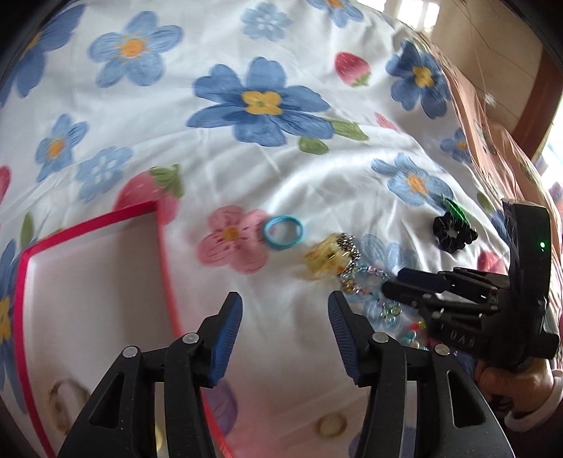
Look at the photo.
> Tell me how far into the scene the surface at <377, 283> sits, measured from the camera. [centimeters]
20.9 cm.
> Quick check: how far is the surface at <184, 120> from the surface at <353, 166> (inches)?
12.2 in.
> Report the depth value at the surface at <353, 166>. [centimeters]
31.5 cm.
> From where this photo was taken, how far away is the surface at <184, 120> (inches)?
13.0 in.
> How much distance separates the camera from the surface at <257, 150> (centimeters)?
30.5 cm.
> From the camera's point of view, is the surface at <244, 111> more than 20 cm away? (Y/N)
Y.
